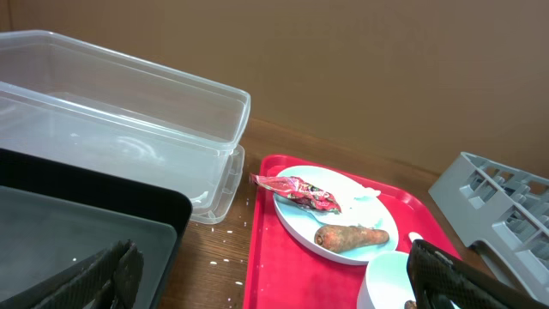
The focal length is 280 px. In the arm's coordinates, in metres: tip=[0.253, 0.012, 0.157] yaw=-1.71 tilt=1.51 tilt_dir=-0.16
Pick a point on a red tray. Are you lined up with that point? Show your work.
Red tray: pixel (256, 249)
Where the gripper would land if lowered straight down: below the picture
Gap right in the picture ≈ 0.033 m
Gap up in the picture ≈ 0.150 m
Picture right, in the arm's axes = (cos(yaw), sin(yaw)) = (cos(-1.71), sin(-1.71)) = (-0.139, -0.990)
Picture up, in the arm's axes = (-sin(yaw), cos(yaw)) = (0.990, -0.139)
Move = gap right * picture right + gap up * picture up = 0.033 * (-0.139, -0.990) + 0.150 * (0.990, -0.139) = (0.144, -0.054) m
New position = tip + move = (0.253, 0.012) + (0.144, -0.054) = (0.397, -0.042) m
Length of the move = sqrt(0.144^2 + (-0.054)^2) = 0.154 m
Lined up (within 0.02 m)? 0.154 >= 0.02, so no
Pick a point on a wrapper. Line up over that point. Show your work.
Wrapper: pixel (299, 190)
Where the gripper would land if lowered straight down: below the picture
Gap right in the picture ≈ 0.077 m
Gap up in the picture ≈ 0.234 m
Picture right, in the arm's axes = (cos(yaw), sin(yaw)) = (cos(-1.71), sin(-1.71)) = (-0.139, -0.990)
Picture up, in the arm's axes = (-sin(yaw), cos(yaw)) = (0.990, -0.139)
Move = gap right * picture right + gap up * picture up = 0.077 * (-0.139, -0.990) + 0.234 * (0.990, -0.139) = (0.221, -0.109) m
New position = tip + move = (0.253, 0.012) + (0.221, -0.109) = (0.474, -0.097) m
Length of the move = sqrt(0.221^2 + (-0.109)^2) = 0.246 m
Lined up already (within 0.02 m)? 0.246 >= 0.02, so no
